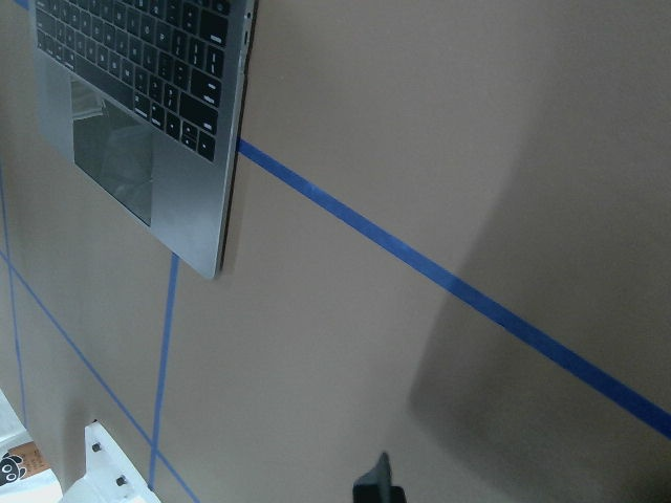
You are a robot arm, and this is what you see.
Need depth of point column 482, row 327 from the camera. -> Approximately 23.9 centimetres.
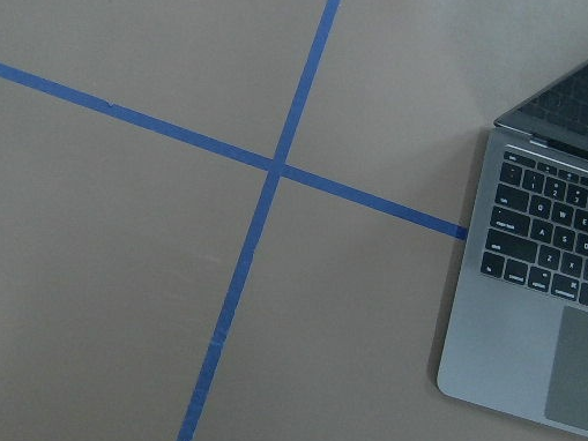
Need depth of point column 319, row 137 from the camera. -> Approximately 42.1 centimetres.
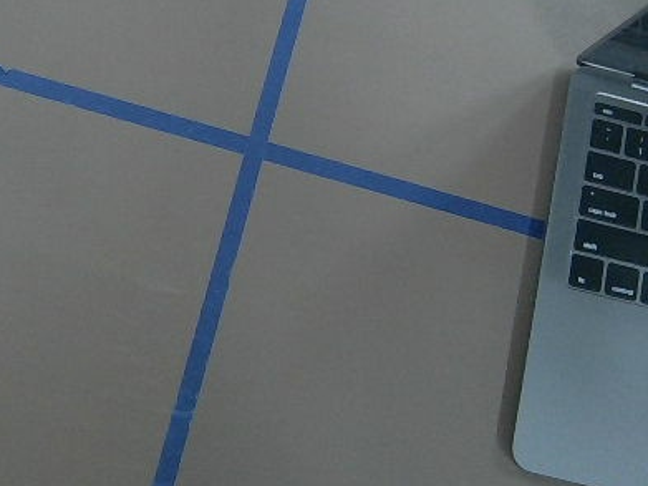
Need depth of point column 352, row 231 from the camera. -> Approximately 40.0 centimetres.
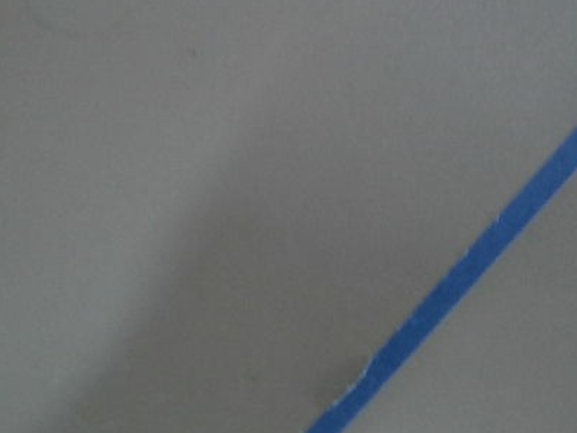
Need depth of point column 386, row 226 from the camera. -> Approximately 25.5 centimetres.
